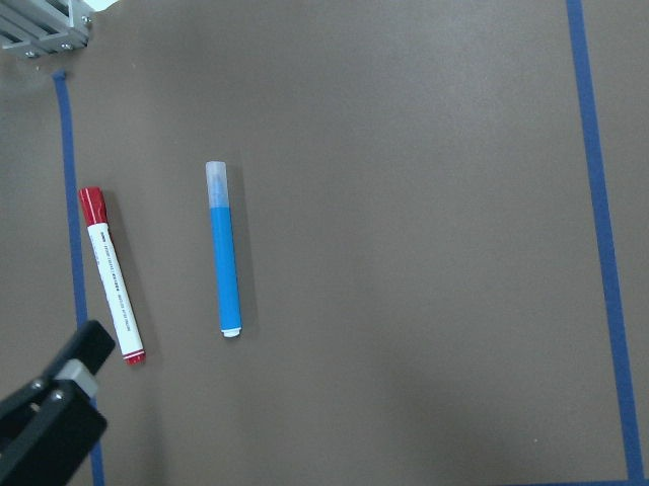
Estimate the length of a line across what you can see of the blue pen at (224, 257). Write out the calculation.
True size: about 13.4 cm
Edges: (215, 161), (232, 336)
Apparent size = sqrt((232 - 215)^2 + (336 - 161)^2) = 176 px
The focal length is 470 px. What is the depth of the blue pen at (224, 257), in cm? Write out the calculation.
Depth = focal length * true size / apparent size = 470 * 13.4 / 176 = 35.8 cm
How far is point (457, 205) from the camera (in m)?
0.336
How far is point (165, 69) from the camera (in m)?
0.377
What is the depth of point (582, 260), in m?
0.321
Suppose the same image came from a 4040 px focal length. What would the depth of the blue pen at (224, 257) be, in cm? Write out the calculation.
Depth = focal length * true size / apparent size = 4040 * 13.4 / 176 = 307.6 cm
